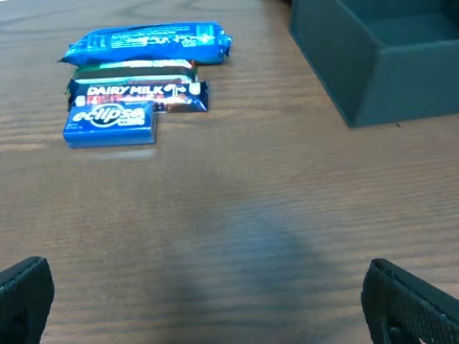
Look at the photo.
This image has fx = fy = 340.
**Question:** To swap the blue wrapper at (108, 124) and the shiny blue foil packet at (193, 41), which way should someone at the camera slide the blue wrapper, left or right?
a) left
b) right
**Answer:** b

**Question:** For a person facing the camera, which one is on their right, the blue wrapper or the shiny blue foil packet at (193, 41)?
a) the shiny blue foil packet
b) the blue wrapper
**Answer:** b

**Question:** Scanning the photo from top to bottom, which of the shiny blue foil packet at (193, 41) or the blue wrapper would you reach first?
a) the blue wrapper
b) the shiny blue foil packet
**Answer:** b

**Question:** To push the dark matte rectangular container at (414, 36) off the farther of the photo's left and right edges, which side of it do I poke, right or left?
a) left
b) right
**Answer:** b

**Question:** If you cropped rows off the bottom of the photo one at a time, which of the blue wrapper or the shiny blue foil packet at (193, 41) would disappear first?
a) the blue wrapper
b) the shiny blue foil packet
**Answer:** a

